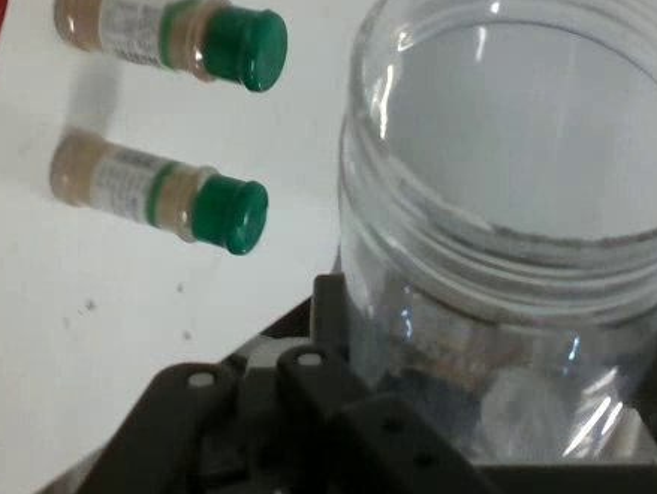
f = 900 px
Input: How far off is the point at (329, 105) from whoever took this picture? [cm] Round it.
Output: 75
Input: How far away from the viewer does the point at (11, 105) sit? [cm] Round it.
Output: 40
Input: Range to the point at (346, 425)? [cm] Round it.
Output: 12
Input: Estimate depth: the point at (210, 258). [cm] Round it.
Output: 63
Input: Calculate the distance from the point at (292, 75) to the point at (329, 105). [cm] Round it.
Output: 9
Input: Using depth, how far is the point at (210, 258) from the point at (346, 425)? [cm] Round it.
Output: 52
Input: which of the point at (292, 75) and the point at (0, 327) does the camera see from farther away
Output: point at (292, 75)
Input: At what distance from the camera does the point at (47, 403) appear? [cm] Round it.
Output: 50
